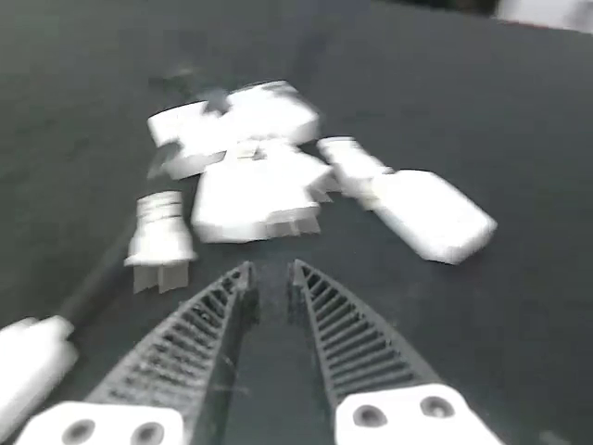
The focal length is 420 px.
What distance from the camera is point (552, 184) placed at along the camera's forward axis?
0.868 ft

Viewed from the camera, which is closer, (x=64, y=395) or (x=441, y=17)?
(x=64, y=395)

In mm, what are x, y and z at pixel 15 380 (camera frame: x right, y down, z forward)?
(-124, 73, 188)

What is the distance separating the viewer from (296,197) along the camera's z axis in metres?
0.247

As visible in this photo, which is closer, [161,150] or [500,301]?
[500,301]

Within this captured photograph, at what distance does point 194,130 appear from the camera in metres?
0.263

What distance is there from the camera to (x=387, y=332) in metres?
0.099

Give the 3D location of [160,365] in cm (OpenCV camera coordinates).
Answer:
(-2.8, 3.2, 9.0)

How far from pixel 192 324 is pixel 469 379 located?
0.153m

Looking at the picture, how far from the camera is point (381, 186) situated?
244 mm

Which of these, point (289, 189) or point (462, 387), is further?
point (289, 189)

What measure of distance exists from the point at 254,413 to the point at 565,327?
6.32 inches

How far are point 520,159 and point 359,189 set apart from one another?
0.368 ft

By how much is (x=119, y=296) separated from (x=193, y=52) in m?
0.209

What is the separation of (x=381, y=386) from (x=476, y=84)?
11.52 inches

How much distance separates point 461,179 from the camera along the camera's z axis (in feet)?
0.876

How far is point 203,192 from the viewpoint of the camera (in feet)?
0.810

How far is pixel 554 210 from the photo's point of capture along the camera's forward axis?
0.254m

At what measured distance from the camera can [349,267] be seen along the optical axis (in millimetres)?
231

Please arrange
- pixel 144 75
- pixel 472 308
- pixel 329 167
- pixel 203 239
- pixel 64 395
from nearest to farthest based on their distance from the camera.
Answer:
1. pixel 64 395
2. pixel 472 308
3. pixel 203 239
4. pixel 329 167
5. pixel 144 75

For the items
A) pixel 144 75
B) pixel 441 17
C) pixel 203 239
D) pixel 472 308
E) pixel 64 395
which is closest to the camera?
pixel 64 395

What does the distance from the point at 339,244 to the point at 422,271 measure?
1.85 inches

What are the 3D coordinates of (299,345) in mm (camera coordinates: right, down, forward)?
(4, 63, 208)
